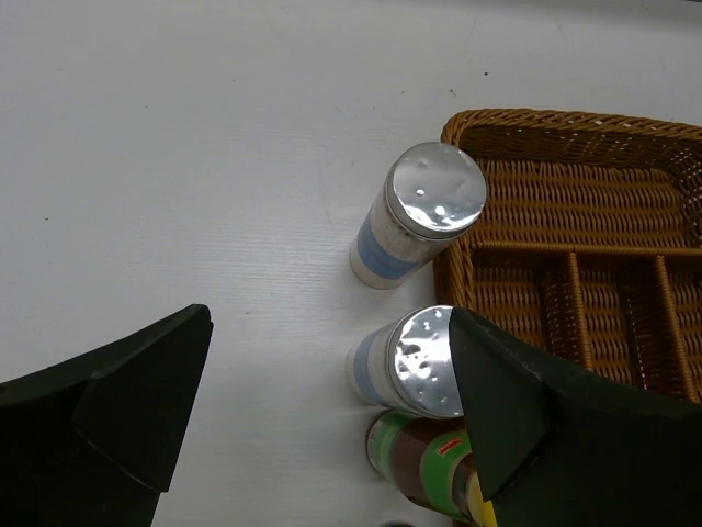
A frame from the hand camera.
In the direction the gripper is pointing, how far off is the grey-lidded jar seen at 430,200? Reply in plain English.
The gripper's remaining advance to be level with the grey-lidded jar seen at 430,200 is 10.1 centimetres.
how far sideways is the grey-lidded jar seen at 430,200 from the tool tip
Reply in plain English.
To line the gripper up with the grey-lidded jar seen at 430,200, it needs to move 5.4 centimetres to the right.
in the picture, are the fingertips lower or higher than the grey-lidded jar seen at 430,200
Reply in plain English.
The fingertips are lower in the picture.
